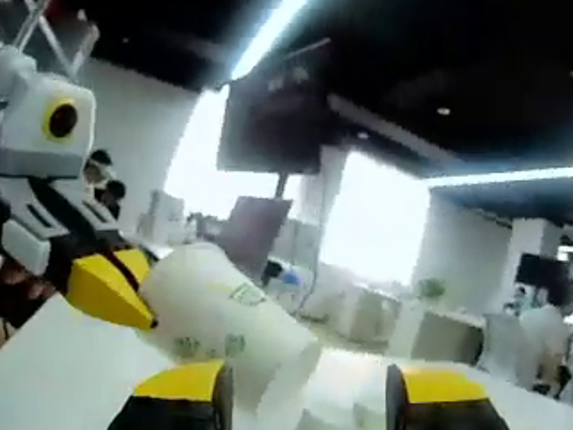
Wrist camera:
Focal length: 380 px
more remote of the surface at (x=134, y=204) and the surface at (x=493, y=395) ... the surface at (x=134, y=204)
sensor-to-surface at (x=350, y=327) distance ... 4522 millimeters
closer: the surface at (x=222, y=291) or the surface at (x=174, y=377) ... the surface at (x=174, y=377)
distance camera to the surface at (x=27, y=241) ... 158 millimeters
